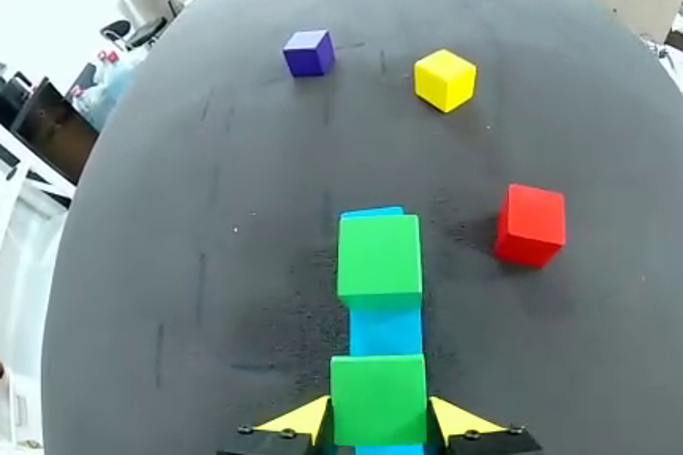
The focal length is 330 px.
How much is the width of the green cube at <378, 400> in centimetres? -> 3.0 cm
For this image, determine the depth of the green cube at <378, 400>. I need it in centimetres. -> 9.9 cm
